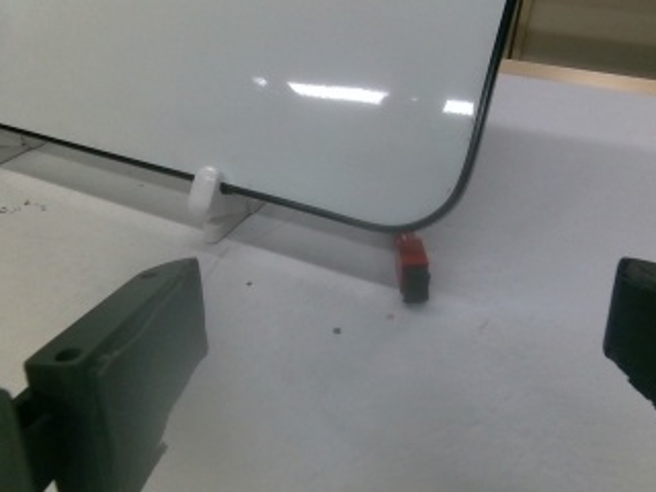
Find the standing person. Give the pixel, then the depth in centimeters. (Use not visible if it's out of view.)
not visible
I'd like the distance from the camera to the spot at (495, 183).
It's about 24.5 centimeters away.
